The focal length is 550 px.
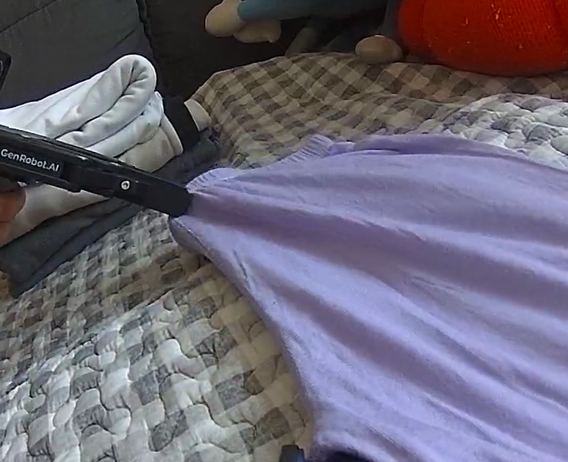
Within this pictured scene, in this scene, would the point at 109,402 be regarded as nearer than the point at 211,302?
Yes

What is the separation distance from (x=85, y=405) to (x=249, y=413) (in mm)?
94

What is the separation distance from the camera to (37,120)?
0.44 meters

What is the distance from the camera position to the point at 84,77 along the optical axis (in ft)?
2.28

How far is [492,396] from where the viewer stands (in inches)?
5.54

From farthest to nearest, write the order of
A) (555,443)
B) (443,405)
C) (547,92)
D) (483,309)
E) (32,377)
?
1. (547,92)
2. (32,377)
3. (483,309)
4. (443,405)
5. (555,443)

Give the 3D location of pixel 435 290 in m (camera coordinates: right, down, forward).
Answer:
(0.053, 0.020, 0.185)

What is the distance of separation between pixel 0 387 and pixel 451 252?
0.29 m

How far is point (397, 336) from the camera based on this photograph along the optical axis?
0.553ft

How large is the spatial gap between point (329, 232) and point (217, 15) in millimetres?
515

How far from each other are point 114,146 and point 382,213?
298 millimetres

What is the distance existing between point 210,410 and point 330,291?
0.224 feet

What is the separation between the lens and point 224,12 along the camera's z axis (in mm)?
659

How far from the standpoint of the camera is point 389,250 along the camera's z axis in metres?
0.21

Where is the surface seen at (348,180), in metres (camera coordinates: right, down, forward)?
(0.031, -0.025, 0.262)

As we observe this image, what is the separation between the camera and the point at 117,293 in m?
0.35

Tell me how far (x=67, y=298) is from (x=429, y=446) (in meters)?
0.34

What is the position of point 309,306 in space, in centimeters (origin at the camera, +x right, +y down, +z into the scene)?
(1.0, 2.9, 20.7)

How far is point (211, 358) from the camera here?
0.24 metres

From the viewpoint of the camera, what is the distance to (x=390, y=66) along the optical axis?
0.49 m

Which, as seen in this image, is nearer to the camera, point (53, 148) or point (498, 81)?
point (53, 148)

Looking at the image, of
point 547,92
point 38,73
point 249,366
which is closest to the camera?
point 249,366

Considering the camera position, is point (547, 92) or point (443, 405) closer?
point (443, 405)
